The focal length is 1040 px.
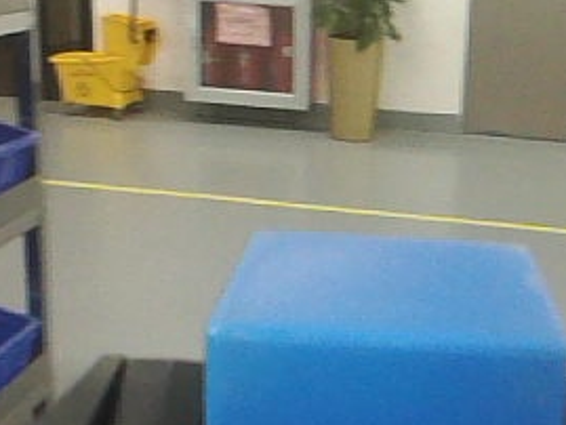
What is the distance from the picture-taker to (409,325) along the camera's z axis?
93 mm

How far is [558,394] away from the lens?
0.302 feet

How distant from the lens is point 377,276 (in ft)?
0.34

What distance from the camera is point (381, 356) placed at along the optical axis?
0.301ft

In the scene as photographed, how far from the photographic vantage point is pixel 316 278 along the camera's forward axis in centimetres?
10.2
